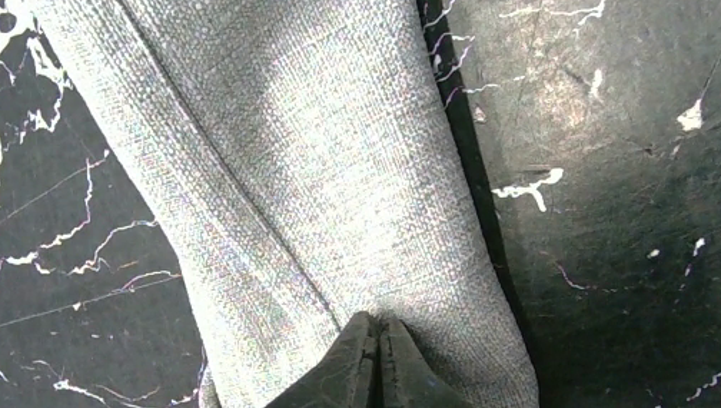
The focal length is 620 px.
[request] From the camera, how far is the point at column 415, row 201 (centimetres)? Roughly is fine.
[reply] It's roughly 14 cm from the lens.
